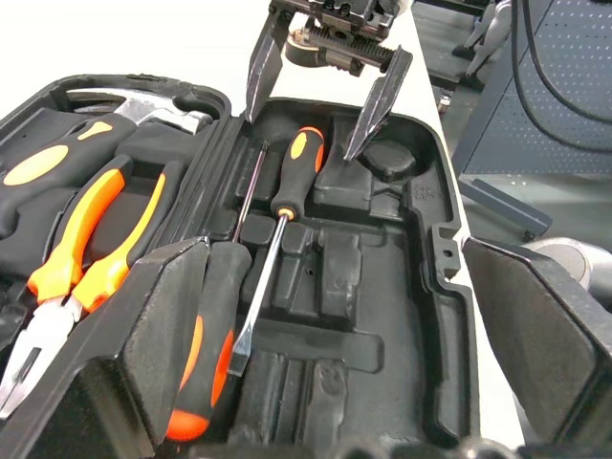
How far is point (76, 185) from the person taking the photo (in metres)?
0.22

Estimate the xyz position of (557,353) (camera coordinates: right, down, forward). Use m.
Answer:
(0.044, 0.022, 0.066)

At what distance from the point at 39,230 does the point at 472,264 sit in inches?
7.98

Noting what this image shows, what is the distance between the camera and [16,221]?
7.70 inches

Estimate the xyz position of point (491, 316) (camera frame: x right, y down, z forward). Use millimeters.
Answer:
(43, 20, 88)

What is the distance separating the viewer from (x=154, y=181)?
0.23m

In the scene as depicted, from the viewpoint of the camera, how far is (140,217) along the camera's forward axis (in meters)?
0.21

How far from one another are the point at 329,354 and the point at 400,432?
4.4cm

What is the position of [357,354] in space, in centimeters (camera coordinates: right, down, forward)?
(2.4, 5.9, 17.9)

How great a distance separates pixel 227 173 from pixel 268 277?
0.08 metres

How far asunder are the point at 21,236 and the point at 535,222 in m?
1.24

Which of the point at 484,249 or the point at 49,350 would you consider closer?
the point at 484,249

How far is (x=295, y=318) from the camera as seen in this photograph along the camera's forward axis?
18.6 centimetres

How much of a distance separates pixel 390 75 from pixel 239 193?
0.11 m

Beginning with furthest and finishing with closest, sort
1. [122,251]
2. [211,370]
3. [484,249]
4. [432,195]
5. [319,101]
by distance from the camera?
1. [319,101]
2. [432,195]
3. [122,251]
4. [211,370]
5. [484,249]

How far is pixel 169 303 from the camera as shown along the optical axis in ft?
0.24

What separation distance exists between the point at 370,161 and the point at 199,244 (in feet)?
0.59

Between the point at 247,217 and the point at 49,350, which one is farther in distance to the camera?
the point at 247,217

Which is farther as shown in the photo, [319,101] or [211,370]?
[319,101]

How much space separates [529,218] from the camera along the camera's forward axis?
3.670ft

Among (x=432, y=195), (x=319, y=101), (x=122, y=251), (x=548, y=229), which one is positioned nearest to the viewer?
(x=122, y=251)

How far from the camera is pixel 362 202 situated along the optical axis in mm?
226

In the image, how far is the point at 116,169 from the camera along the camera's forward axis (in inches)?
8.77
